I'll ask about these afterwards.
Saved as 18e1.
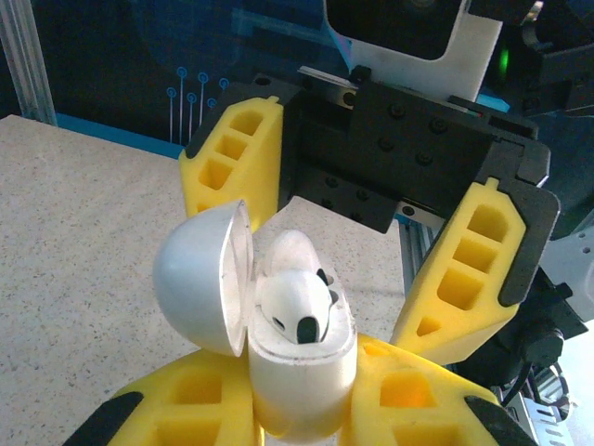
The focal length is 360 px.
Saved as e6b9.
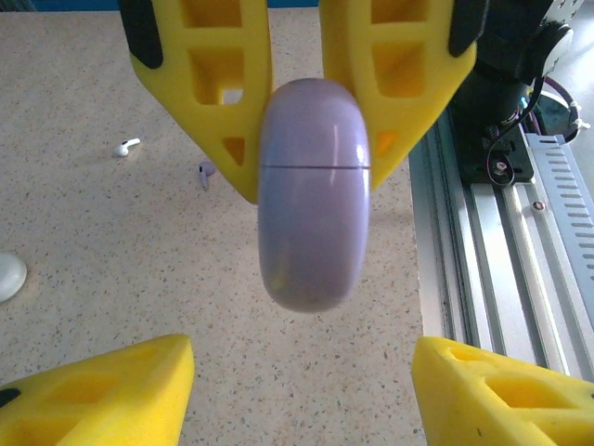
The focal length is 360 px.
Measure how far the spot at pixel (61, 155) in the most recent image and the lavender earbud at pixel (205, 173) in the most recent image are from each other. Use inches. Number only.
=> 7.5
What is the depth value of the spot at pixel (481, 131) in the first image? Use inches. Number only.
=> 4.9
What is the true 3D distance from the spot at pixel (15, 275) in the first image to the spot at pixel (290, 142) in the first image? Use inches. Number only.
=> 15.6
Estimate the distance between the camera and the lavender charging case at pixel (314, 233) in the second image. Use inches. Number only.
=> 2.3
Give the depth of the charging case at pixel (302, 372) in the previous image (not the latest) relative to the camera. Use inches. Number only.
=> 2.3
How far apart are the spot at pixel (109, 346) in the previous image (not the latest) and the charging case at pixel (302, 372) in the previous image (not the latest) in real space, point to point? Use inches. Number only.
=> 14.1
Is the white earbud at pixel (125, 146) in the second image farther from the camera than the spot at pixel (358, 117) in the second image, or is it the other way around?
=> white earbud at pixel (125, 146) in the second image
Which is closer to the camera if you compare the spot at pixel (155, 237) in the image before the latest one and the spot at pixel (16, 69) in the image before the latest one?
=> spot at pixel (155, 237) in the image before the latest one
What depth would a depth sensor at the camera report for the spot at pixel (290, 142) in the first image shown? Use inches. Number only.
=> 6.0
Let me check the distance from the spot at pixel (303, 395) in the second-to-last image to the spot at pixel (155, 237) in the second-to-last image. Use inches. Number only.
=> 18.0
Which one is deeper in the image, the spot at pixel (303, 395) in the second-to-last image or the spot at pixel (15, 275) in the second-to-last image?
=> spot at pixel (15, 275) in the second-to-last image
